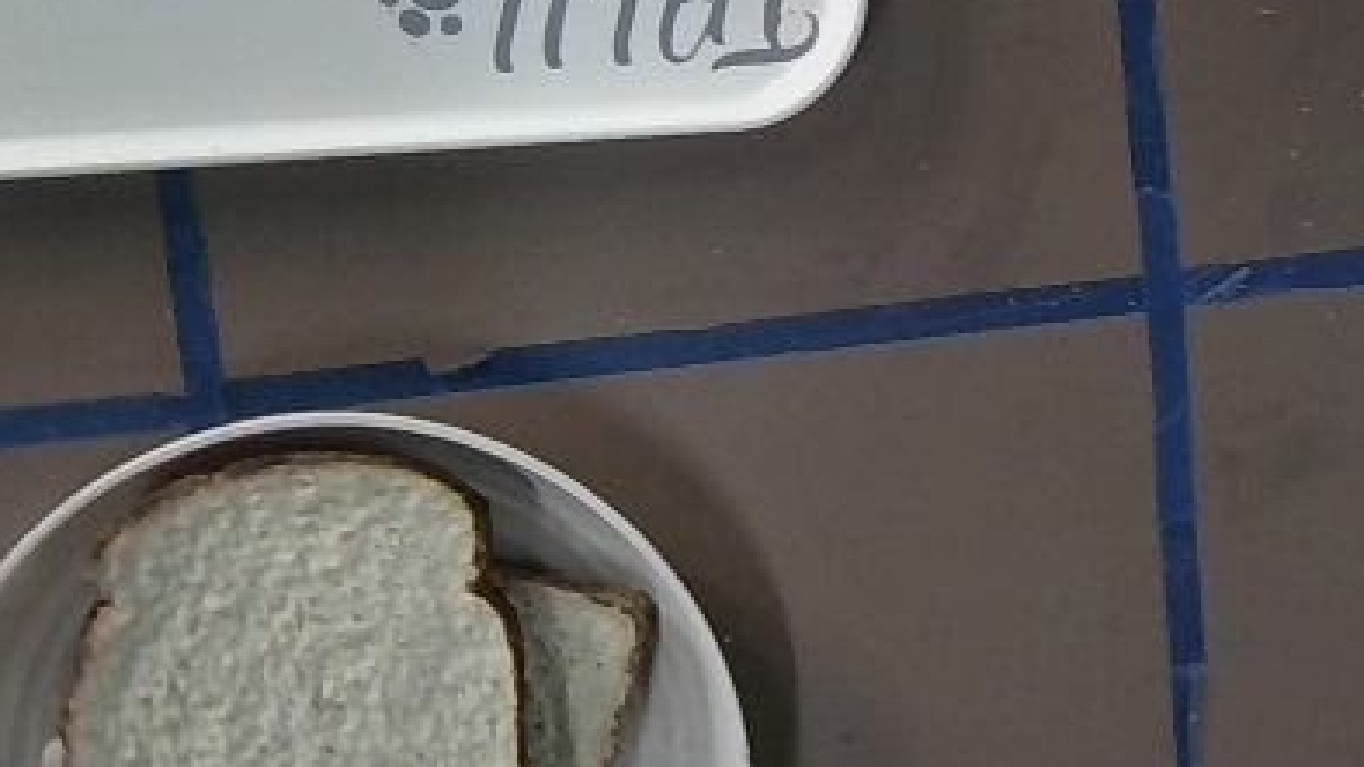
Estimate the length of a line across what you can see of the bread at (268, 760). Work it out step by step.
Physical span ≈ 10.4 cm
Endpoints: (67, 760), (525, 760)
Apparent span = 525 − 67 = 458 px
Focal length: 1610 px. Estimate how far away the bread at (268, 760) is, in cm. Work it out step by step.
Distance = focal length × physical span ÷ apparent span = 1610 × 10.4 ÷ 458 = 36.6 cm
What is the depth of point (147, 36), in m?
0.397
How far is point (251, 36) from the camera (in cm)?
39.9
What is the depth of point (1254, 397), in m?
0.429
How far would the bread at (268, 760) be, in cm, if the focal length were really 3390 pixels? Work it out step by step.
Distance = focal length × physical span ÷ apparent span = 3390 × 10.4 ÷ 458 = 77.0 cm
